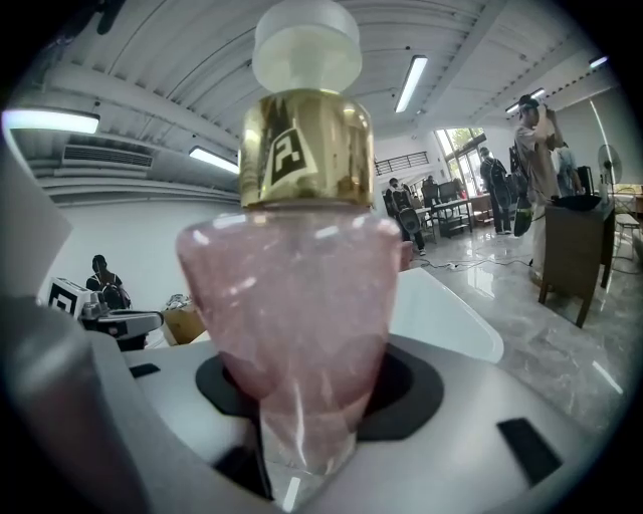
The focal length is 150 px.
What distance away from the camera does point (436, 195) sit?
322.5 cm

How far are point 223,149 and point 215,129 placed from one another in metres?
0.569

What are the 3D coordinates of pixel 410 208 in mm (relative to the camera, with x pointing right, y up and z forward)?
(1564, 815, 2402)

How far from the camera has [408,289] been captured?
77.5 centimetres

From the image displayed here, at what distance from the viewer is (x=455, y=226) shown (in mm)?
2964

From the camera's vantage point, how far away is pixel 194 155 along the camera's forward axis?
4.934 ft

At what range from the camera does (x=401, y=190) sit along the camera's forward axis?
96.17 inches

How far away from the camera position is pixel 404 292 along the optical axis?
0.776 meters

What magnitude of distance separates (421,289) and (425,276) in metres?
0.094

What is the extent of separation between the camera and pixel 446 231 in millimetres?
3006

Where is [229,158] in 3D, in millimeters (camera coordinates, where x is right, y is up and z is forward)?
(-1807, 1886, 2405)

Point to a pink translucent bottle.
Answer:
(300, 302)

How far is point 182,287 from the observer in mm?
2371
